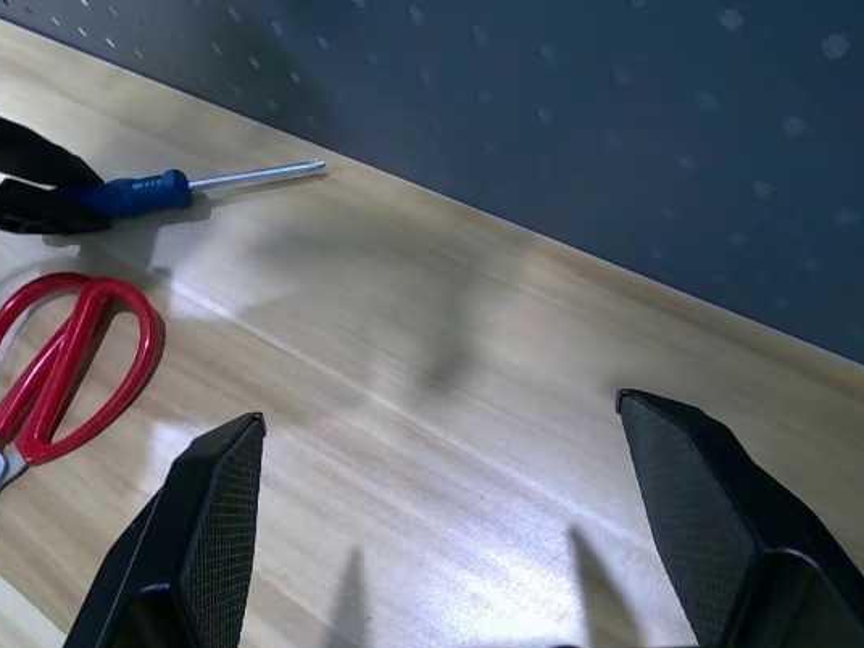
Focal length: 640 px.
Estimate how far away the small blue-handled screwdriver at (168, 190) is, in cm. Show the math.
Actual span ≈ 10.8 cm
Edge pixels: (82, 206), (323, 162)
Apparent span = sqrt((323 - 82)^2 + (206 - 162)^2) = 245 px
Depth = focal length * actual span / apparent span = 640 * 10.8 / 245 = 28.2 cm
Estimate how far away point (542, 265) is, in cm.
24.2
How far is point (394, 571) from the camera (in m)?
0.195
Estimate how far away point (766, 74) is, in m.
0.146
